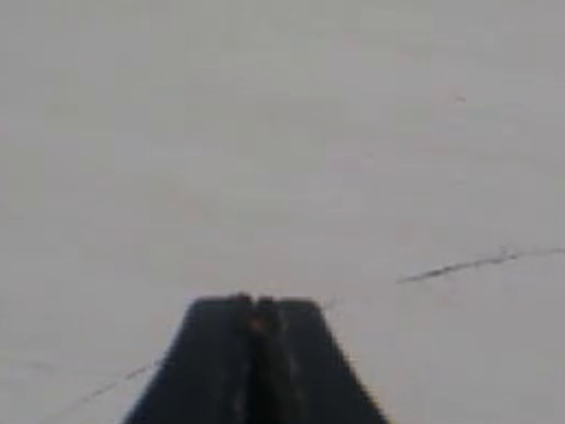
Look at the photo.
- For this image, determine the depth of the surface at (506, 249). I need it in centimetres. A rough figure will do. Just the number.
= 40
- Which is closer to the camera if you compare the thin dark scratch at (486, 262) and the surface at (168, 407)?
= surface at (168, 407)
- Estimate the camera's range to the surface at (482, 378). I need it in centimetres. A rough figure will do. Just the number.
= 35
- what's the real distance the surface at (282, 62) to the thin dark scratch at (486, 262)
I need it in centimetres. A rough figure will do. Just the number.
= 14
